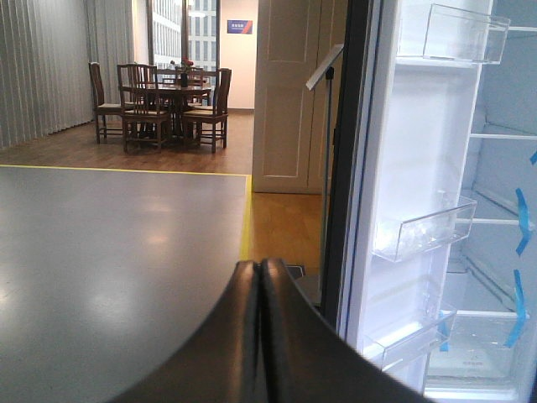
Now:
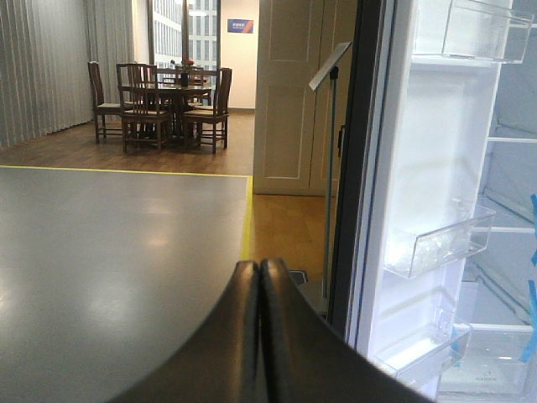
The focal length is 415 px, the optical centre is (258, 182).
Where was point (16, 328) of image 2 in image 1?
[22, 321]
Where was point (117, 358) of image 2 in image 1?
[120, 348]
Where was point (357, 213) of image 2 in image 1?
[346, 204]
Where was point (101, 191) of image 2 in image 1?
[102, 189]
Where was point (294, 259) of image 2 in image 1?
[291, 255]
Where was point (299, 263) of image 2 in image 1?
[296, 258]
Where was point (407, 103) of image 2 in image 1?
[393, 102]
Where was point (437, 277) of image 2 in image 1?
[424, 265]
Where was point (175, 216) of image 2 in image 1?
[176, 213]
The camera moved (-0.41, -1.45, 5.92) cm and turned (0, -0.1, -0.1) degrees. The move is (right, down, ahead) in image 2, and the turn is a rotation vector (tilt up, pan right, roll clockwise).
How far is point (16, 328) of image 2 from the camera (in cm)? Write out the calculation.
Same point in image 1: (22, 321)
Lens distortion: small
With the camera's turn undone = (22, 321) rotated by (0, 0.1, 0.1) degrees = (23, 320)
Disparity in y = 320 − 328 = -8 px, too small to triangulate
Depth ≈ 168.2 cm
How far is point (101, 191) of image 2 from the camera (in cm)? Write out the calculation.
Same point in image 1: (102, 189)
Lens distortion: small
With the camera's turn undone = (102, 189) rotated by (0, 0.1, 0.1) degrees = (103, 189)
Disparity in x = 103 − 101 = 2 px, too small to triangulate
Depth ≈ 353.5 cm
